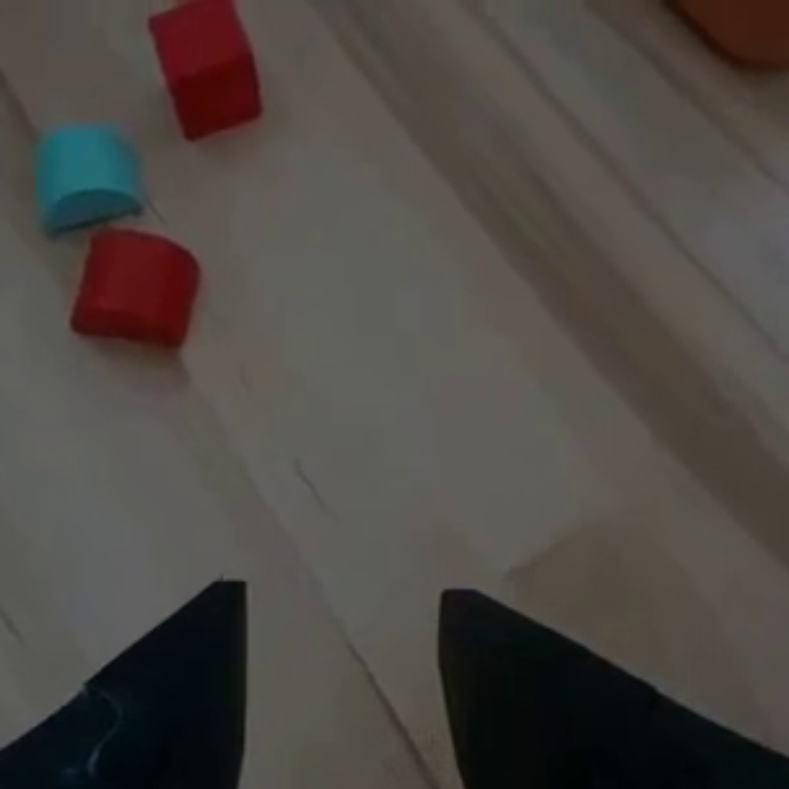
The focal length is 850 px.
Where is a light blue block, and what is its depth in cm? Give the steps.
Position in the image: (89, 190)
Edge pixels: (36, 184), (138, 164)
Apparent size = √((138 - 36)² + (184 - 164)²) = 104 px
Real size ≈ 3.6 cm
Depth = focal length · real size / apparent size = 850 · 3.6 / 104 = 29.4 cm
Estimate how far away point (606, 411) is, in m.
0.26
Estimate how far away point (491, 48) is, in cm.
30.9
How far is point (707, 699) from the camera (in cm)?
23.7
